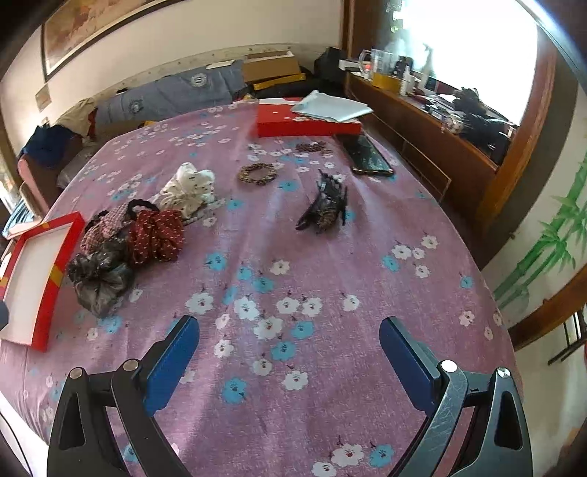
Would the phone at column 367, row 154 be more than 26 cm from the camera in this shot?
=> Yes
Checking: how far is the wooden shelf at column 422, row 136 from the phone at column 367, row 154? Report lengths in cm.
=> Looks like 24.9 cm.
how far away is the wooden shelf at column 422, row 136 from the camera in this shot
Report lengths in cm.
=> Somewhere near 46.9 cm.
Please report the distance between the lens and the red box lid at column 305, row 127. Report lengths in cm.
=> I'd estimate 43.8 cm.
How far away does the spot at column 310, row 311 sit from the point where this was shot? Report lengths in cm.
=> Approximately 21.5 cm.
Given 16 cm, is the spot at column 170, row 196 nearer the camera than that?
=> No
